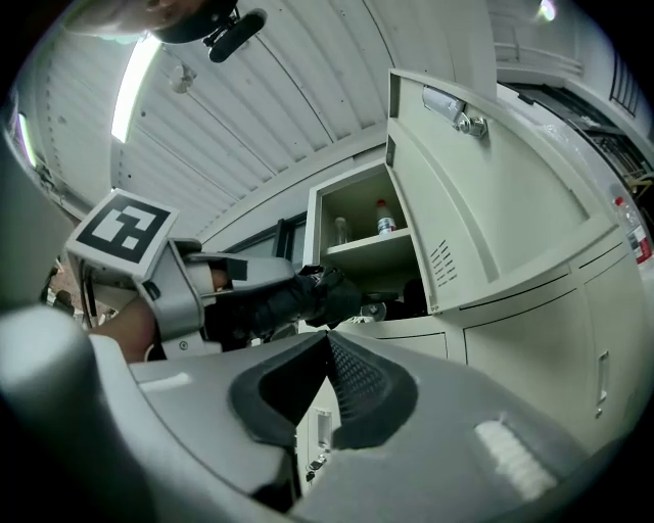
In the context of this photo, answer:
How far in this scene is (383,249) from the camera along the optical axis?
0.415 metres

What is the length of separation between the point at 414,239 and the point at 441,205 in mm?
106

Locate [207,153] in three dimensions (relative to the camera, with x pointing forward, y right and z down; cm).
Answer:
(115.8, -122.1, -105.6)

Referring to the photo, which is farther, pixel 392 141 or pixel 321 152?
pixel 321 152

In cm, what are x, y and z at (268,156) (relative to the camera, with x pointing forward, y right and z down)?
(130.0, -58.3, -98.3)

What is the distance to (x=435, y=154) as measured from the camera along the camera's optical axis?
0.553 ft

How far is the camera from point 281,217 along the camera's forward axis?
5.617 feet

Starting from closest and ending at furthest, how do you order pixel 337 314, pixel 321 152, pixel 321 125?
pixel 337 314
pixel 321 125
pixel 321 152

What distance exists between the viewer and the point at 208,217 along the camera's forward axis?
2.005 meters

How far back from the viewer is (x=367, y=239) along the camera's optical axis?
0.390 m

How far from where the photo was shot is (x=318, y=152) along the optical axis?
1271mm

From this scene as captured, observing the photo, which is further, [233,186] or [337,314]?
[233,186]

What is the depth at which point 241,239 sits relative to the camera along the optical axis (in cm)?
209.0

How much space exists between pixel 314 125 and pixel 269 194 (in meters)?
0.795

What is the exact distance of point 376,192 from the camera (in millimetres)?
504

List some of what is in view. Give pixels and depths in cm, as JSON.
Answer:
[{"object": "bottle", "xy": [384, 217], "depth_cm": 50.1}, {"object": "umbrella", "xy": [297, 299], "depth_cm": 16.4}]

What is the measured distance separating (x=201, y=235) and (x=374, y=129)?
296.7 centimetres

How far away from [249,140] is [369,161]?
1.088 metres
